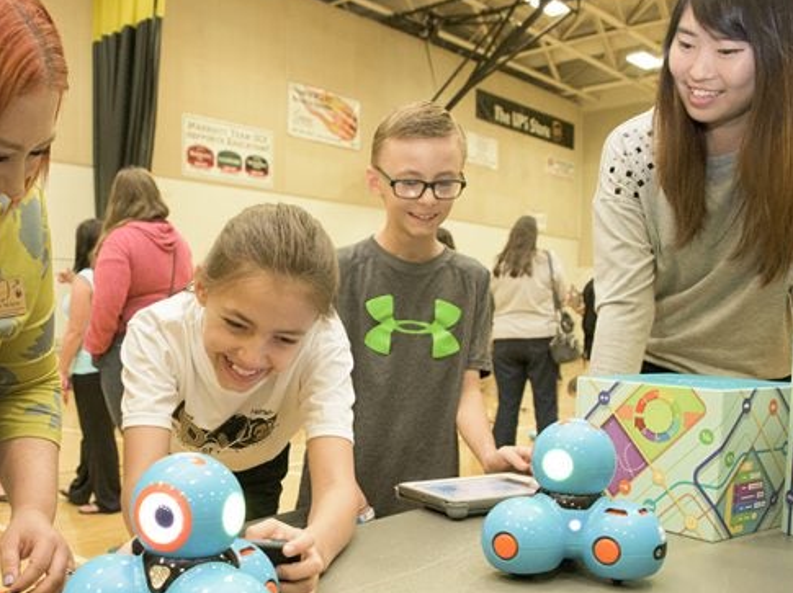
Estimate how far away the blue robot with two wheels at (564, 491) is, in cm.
77.7
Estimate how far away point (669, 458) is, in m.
0.94
